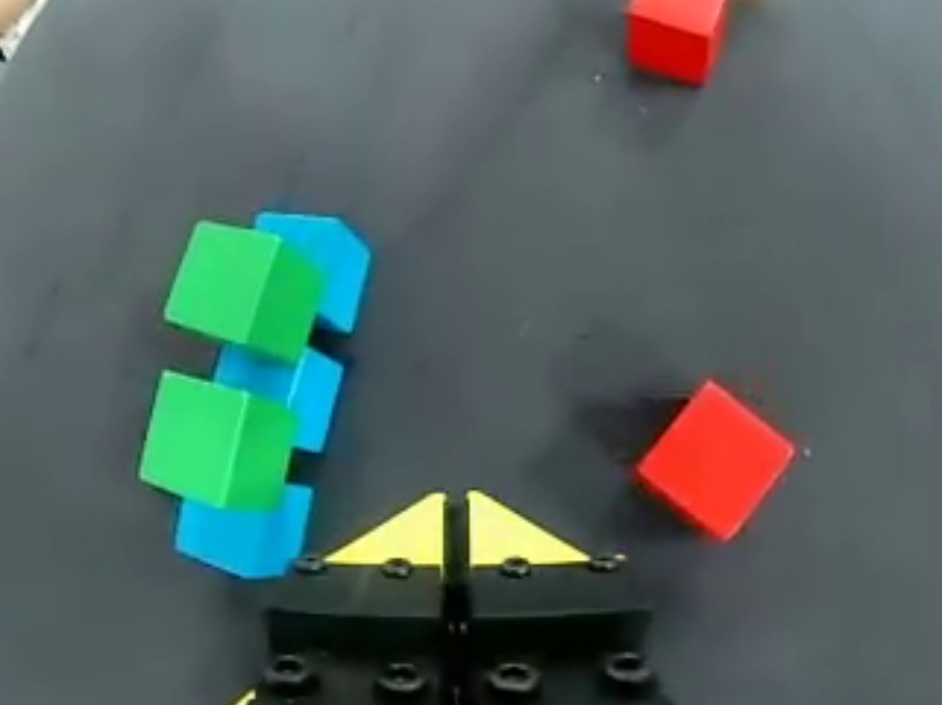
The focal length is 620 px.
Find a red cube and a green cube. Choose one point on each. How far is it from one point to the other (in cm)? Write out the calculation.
Red cube: at (714, 459), depth ≈ 14.0 cm
Green cube: at (245, 289), depth ≈ 15.5 cm
Offset in the image plane ≈ 12.7 cm
Depth offset = 15.5 - 14.0 = 1.5 cm
Total distance = sqrt(offset in the image plane^2 + depth offset^2) = sqrt(12.7^2 + 1.5^2) = 12.8 cm
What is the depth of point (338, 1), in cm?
27.3
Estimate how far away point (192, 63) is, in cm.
28.5
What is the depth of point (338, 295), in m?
0.197
